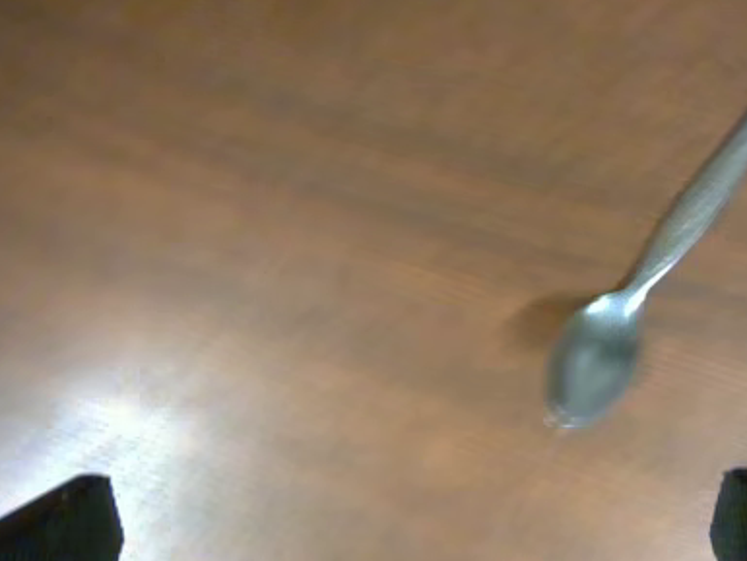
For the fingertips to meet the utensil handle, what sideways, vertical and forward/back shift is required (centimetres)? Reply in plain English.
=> 9.1 centimeters to the right, 1.0 centimeters up and 12.1 centimeters forward in the gripper frame.
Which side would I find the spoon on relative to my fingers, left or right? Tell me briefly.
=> Confirmed: right.
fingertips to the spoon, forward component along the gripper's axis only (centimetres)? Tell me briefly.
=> About 11.0 centimeters.
